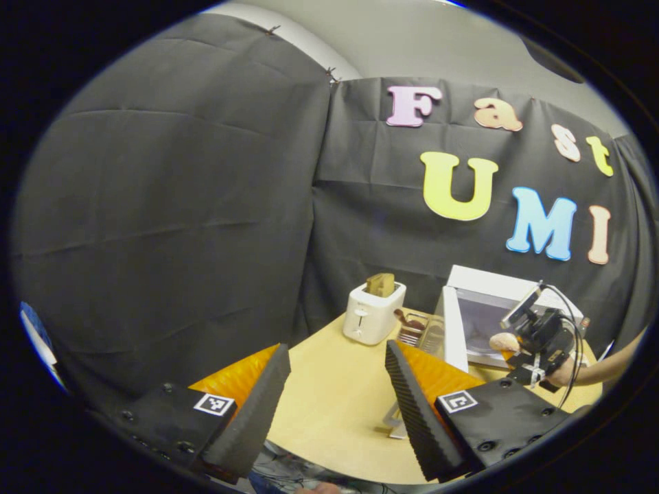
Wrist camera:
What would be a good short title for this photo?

Gripper Facing a Tabletop Scene

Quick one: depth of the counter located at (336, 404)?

around 35.2 centimetres

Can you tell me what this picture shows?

A fisheye view past two black and orange gripper jaws shows a light wooden table with a few household items, a hand with another device on the right, and colourful letters on black cloth behind.

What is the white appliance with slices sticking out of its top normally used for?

It is used for toasting slices of bread.

